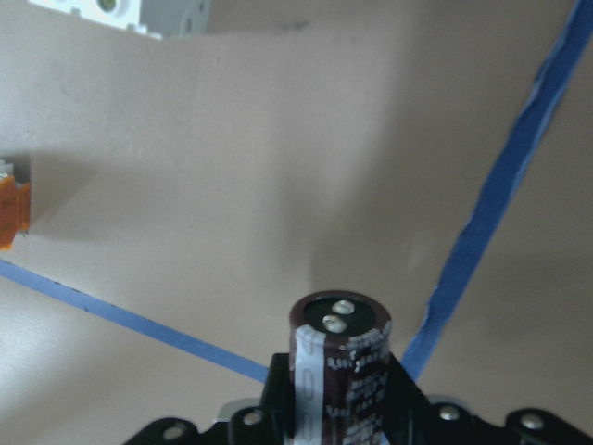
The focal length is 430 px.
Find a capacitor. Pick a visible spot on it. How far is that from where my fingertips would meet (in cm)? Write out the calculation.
Where the fingertips would meet: pixel (332, 378), depth: about 16.0 cm
Capacitor: pixel (340, 328), depth: about 11.9 cm
Forward = object depth - fingertip depth = 11.9 - 16.0 = -4.1 cm
Right of the fingertips: about -0.1 cm
Down from the fingertips: about -2.9 cm
Straight-line distance = sqrt(forward^2 + right^2 + down^2) = sqrt((-4.1)^2 + (-0.1)^2 + (-2.9)^2) = 5.0 cm
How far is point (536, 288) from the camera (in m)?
0.156
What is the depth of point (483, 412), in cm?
17.9
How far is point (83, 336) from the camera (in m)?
0.216
